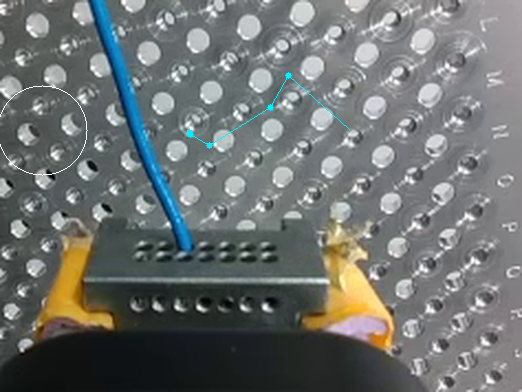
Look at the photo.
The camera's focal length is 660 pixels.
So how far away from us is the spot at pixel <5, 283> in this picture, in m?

approximately 0.300m

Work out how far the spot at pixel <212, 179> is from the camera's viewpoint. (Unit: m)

approximately 0.273m

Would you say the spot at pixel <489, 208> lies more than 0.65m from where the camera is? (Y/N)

N

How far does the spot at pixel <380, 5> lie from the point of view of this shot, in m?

approximately 0.244m

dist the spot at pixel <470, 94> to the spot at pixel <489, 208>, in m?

approximately 0.047m

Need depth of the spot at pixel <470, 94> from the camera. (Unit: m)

approximately 0.254m

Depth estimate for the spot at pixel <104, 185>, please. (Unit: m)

approximately 0.278m

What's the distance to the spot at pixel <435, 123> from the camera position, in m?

approximately 0.258m

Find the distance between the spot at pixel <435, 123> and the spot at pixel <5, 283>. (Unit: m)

approximately 0.202m

